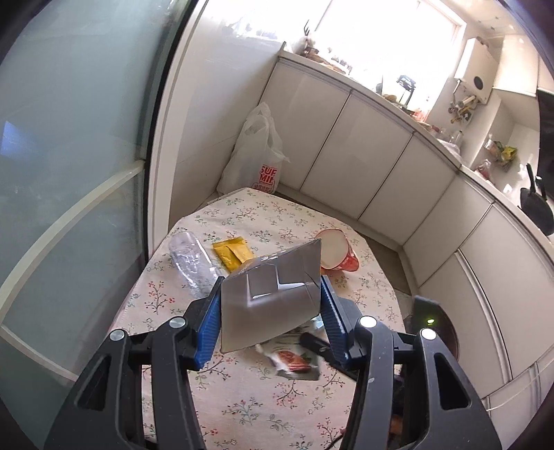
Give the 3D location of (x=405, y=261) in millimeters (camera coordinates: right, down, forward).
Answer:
(863, 210, 1182)

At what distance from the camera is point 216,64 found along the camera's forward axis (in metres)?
0.417

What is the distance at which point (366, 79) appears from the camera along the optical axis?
1194mm

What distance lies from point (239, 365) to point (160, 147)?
1.064ft

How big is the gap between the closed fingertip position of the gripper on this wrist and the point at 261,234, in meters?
0.385

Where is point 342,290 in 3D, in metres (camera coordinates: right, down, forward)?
(0.165, 0.146, 0.471)

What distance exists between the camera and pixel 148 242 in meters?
0.319

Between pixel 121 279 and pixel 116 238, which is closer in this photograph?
pixel 116 238

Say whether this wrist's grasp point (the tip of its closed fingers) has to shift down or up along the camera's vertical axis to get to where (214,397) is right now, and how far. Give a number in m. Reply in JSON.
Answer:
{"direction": "down", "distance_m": 0.191}

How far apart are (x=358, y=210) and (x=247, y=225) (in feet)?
2.925

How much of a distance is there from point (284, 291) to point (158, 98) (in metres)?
0.243

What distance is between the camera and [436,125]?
1.176 m

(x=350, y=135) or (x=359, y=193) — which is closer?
(x=350, y=135)

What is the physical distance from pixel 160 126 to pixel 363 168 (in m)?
1.062

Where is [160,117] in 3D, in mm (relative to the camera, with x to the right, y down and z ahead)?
(-135, -133, 203)

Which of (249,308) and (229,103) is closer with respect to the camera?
(249,308)

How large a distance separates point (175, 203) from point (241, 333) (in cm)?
63.6

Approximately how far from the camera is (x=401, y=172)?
1006mm

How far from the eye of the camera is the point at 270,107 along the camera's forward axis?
96.3 centimetres

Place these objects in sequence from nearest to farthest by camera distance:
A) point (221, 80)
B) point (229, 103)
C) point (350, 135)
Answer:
point (221, 80) → point (229, 103) → point (350, 135)

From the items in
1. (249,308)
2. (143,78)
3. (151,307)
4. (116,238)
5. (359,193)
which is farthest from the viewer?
(359,193)

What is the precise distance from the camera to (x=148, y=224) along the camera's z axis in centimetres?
29.5

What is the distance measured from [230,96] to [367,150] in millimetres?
741

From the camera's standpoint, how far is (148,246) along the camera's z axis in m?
0.323

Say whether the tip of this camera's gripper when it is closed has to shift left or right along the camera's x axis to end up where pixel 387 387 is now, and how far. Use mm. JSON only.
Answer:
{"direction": "right", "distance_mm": 32}

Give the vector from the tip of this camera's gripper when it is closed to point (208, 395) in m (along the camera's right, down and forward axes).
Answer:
(-0.086, 0.187, 0.081)

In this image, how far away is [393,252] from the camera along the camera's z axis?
1.298 metres
